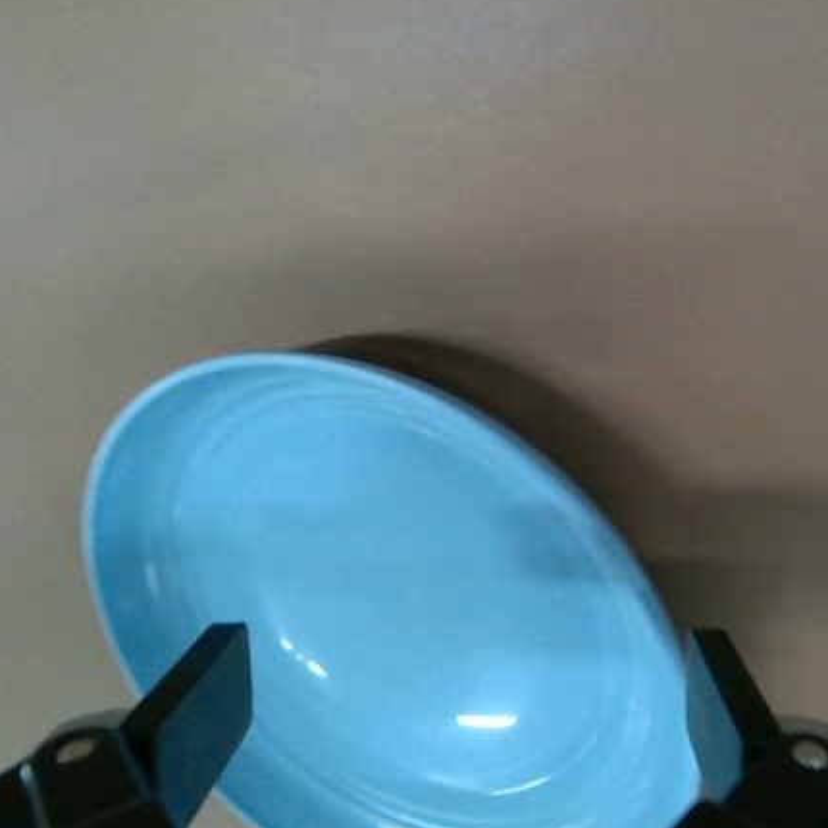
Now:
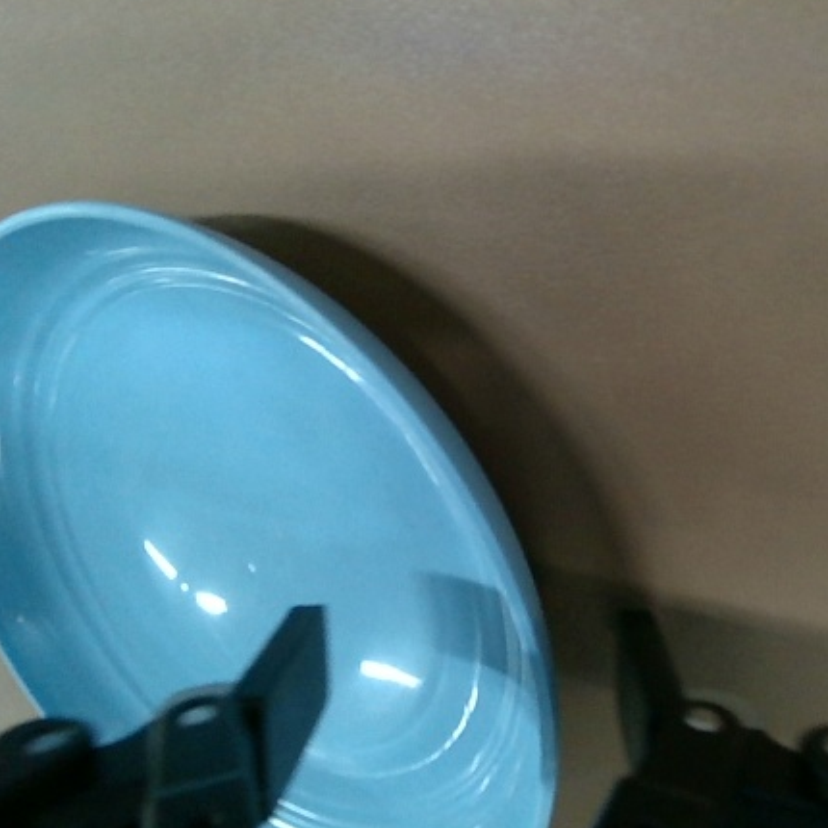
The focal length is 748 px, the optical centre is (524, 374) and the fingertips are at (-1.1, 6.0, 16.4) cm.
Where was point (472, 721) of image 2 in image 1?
[608, 718]
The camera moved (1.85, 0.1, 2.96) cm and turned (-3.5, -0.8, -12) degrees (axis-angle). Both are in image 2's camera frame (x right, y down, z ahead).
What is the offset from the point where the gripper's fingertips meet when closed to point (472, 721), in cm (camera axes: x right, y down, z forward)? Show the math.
Same point in image 1: (608, 718)
Lens distortion: small
Without the rotation = (608, 718) rotated by (3.5, 0.8, 12) degrees = (549, 675)
Disparity in x = 549 - 472 = 77 px
Pixels from centre = 549 - 524 = 25 px
Depth = (focal length * move right - pixels from centre * move ahead) / disparity = (748 * 1.85 - 25 * 2.96) / 77 = (1383.8 - 74) / 77 = 1309.8 / 77 = 17.0 cm
Right of the camera = (x - centre x) * depth / focal length = (472 - 524) * 17.0 / 748 = -1.2 cm
Down from the camera = (y - centre y) * depth / focal length = (721 - 374) * 17.0 / 748 = 7.9 cm
From the fingertips = (right, down, depth) - fingertips = (-1.2, 7.9, 17.0) - (-1.1, 6.0, 16.4) = (-0.1, 1.9, 0.6) cm
Between the fingers? no
